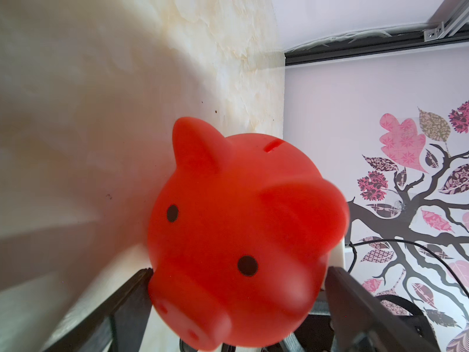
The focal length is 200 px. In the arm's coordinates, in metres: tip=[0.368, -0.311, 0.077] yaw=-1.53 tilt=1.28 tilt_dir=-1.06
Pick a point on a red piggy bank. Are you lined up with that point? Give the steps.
Red piggy bank: at (247, 226)
Going straight down, the gripper lands at: (238, 280)
Offset right in the picture ≈ -0.017 m (as if seen from straight overhead; perspective puts the point's pixel right of the landing spot)
Offset up in the picture ≈ 0.030 m
Picture right, in the arm's axes = (cos(yaw), sin(yaw)) = (cos(-1.53), sin(-1.53)) = (0.041, -0.999)
Picture up, in the arm's axes = (-sin(yaw), cos(yaw)) = (0.999, 0.041)
Move = offset right × picture right + offset up × picture up = -0.017 × (0.041, -0.999) + 0.030 × (0.999, 0.041) = (0.029, 0.018) m
New position = tip + move = (0.368, -0.311) + (0.029, 0.018) = (0.397, -0.293) m
Distance to move = √(0.029² + 0.018²) = 0.034 m
Lined up (within 0.02 m)? 0.034 ≥ 0.02, so no
